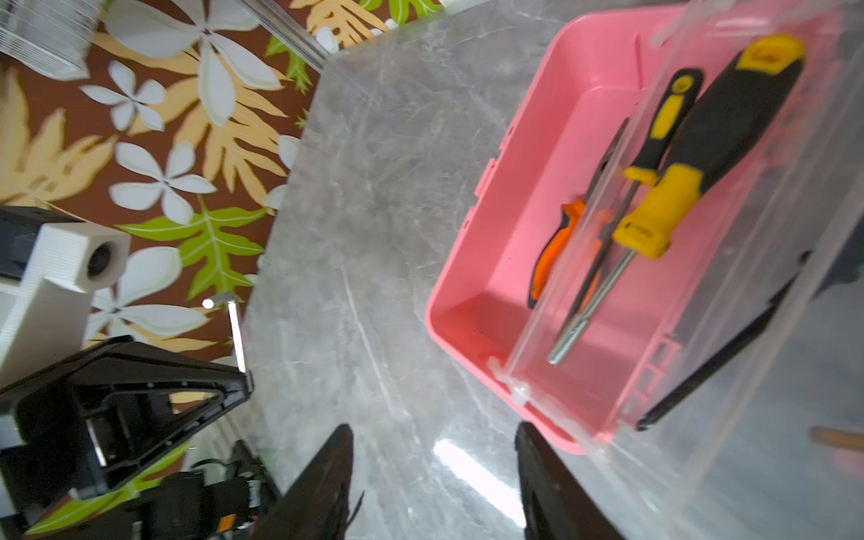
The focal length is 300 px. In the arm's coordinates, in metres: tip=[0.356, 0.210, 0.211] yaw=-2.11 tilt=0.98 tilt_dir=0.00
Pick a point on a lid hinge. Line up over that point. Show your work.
Lid hinge: at (519, 393)
Where the gripper would land: (542, 412)
Offset right in the picture ≈ -0.010 m
Offset up in the picture ≈ 0.009 m
Picture right, in the arm's axes = (cos(yaw), sin(yaw)) = (cos(-2.11), sin(-2.11)) = (-0.513, -0.858)
Picture up, in the arm's axes = (-sin(yaw), cos(yaw)) = (0.858, -0.513)
Move = offset right · picture right + offset up · picture up = -0.010 · (-0.513, -0.858) + 0.009 · (0.858, -0.513) = (0.013, 0.004) m
Goal = tip + move = (0.356, 0.210) + (0.013, 0.004) = (0.369, 0.214) m
Length of the move = √(0.013² + 0.004²) = 0.014 m
Lined up before moving (within 0.02 m)? 0.014 < 0.02, so yes
